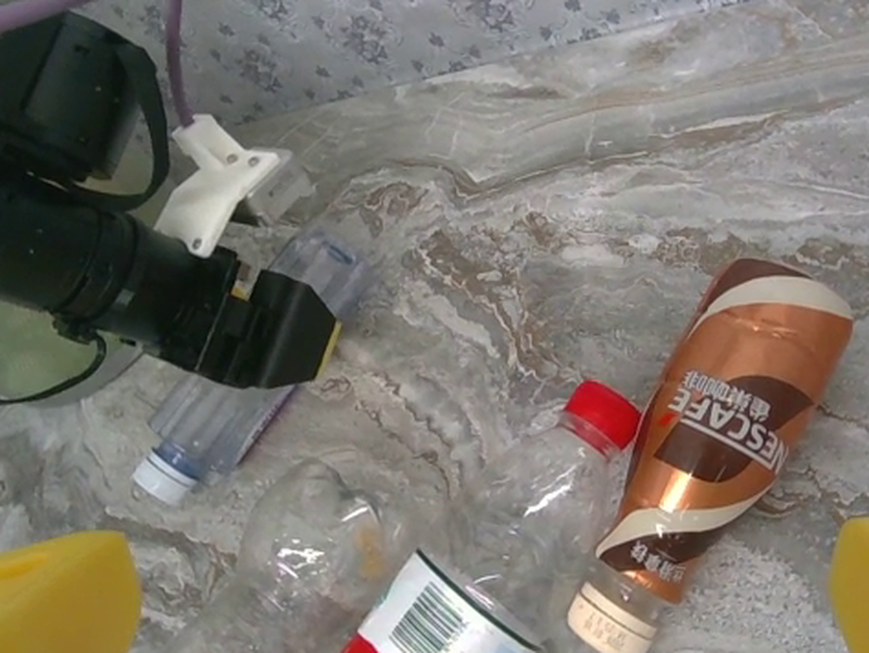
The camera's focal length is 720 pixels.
**Do you think the brown-labelled bottle is narrow enough for the gripper fingers if they open to 27 millimetres?**
nope

**With the wrist camera held in place, toward which side should the brown-labelled bottle be moved to centre it horizontally in the image?**
left

